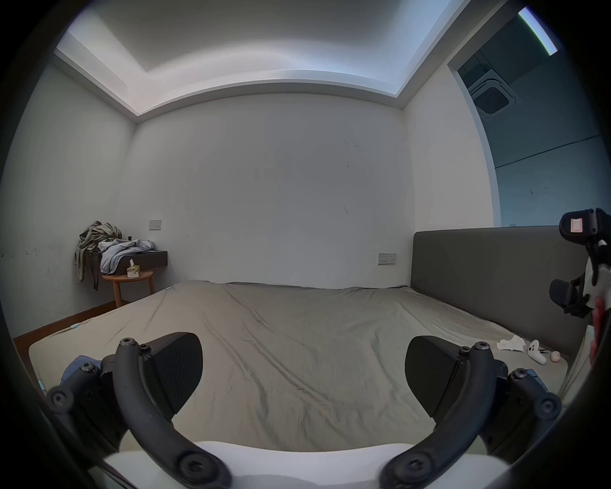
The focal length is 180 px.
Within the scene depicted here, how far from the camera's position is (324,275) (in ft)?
4.800

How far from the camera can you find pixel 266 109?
55.04 inches

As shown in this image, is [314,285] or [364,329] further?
[314,285]

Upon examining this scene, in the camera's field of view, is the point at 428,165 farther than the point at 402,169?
No

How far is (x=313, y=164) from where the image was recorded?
4.701 ft

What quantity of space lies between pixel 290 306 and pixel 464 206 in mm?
1300

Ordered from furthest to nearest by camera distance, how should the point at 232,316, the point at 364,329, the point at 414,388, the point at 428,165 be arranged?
the point at 428,165 → the point at 232,316 → the point at 364,329 → the point at 414,388

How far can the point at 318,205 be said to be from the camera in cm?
144.5

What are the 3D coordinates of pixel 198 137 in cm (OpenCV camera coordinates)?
(-105.4, -106.2, 137.7)

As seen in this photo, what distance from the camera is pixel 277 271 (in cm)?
144.9

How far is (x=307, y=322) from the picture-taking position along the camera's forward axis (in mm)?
814

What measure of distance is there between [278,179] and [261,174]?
6.07 inches

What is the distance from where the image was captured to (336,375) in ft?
1.463

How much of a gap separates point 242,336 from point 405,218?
5.096 feet

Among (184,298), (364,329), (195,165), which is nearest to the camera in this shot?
(364,329)

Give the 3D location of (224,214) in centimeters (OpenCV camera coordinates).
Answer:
(-68.8, -26.2, 141.8)

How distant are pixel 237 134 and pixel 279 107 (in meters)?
0.481

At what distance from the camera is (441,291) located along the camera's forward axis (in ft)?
3.340

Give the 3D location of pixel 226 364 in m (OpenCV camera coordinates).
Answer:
(-0.248, 0.373, 0.450)

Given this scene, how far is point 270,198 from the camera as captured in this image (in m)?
1.429

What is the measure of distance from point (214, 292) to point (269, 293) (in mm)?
391

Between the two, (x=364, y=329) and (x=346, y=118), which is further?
(x=346, y=118)

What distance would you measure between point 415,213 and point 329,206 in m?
0.826
